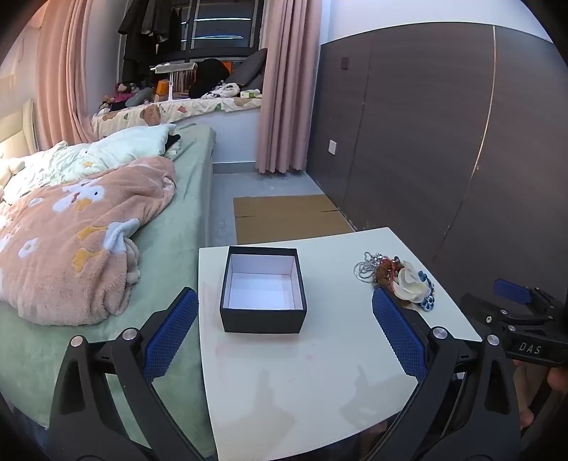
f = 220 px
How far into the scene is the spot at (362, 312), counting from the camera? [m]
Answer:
0.315 metres.
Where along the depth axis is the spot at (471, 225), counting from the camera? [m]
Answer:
0.538 metres.
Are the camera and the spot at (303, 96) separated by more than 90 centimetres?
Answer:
Yes.
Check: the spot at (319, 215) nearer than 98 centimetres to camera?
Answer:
No.
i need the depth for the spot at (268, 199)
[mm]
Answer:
1512 millimetres.
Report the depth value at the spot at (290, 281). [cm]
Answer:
35.8 centimetres.
